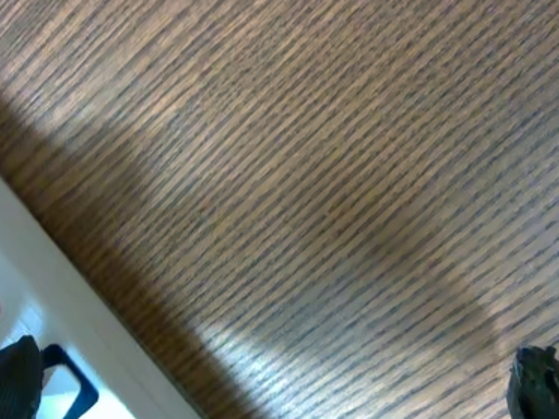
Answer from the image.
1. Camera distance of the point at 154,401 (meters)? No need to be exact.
about 0.11 m
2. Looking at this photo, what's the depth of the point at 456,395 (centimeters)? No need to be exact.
about 11 cm
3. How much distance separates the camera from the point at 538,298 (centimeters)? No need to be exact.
about 10 cm
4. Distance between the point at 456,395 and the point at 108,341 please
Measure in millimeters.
about 77 mm
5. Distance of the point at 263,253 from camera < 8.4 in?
yes
